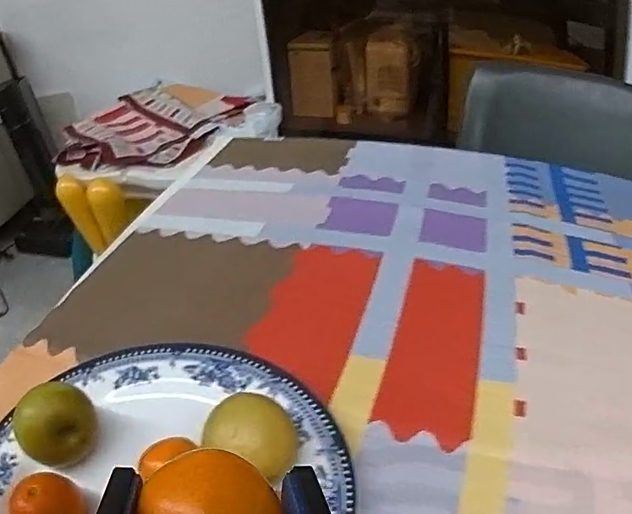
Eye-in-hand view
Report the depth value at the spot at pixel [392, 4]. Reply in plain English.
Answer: About 1.20 m.
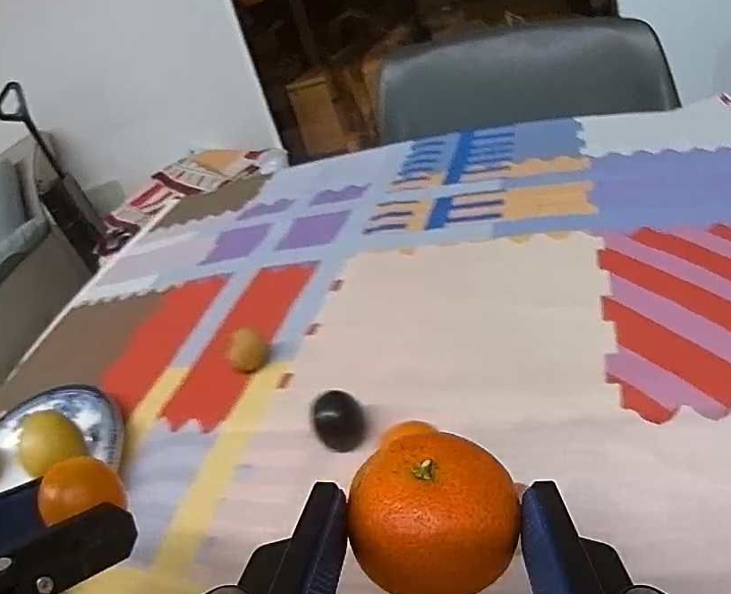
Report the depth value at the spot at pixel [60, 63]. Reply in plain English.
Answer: About 1.69 m.
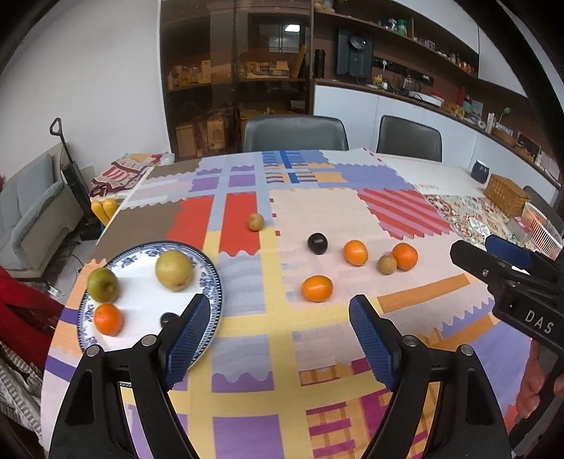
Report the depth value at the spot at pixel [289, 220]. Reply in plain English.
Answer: About 0.36 m.
